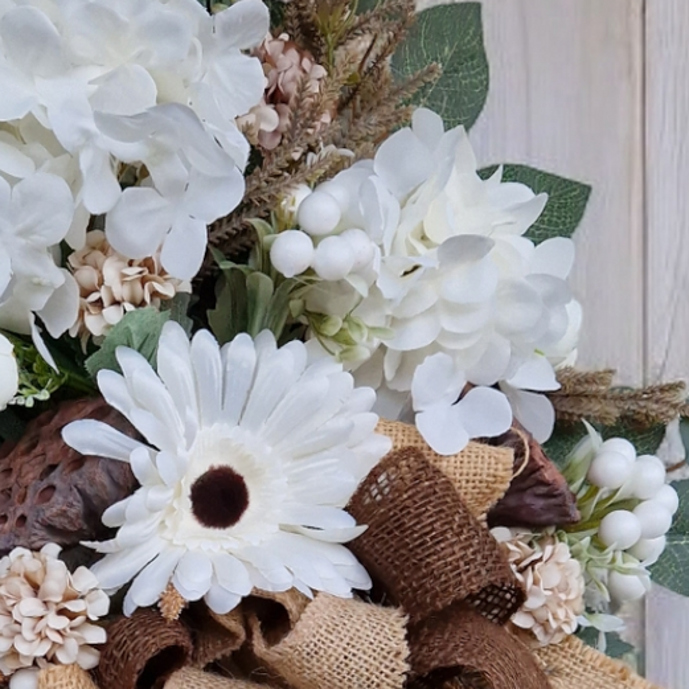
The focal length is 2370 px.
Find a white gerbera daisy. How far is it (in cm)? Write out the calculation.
Location: (233, 470)
Edges: (107, 525), (373, 405)
Span in the image = sqrt((373 - 107)^2 + (525 - 405)^2) = 292 px
Actual span ≈ 8.9 cm
Distance = focal length * actual span / span in the image = 2370 * 8.9 / 292 = 72.2 cm
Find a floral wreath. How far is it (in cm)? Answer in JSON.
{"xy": [154, 536], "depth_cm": 72.0}
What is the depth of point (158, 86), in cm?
74.1
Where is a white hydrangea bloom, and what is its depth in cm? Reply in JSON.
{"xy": [46, 132], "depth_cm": 73.2}
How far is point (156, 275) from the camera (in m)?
0.75
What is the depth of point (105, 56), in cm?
73.5
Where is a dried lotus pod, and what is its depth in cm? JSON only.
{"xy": [44, 487], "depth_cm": 73.6}
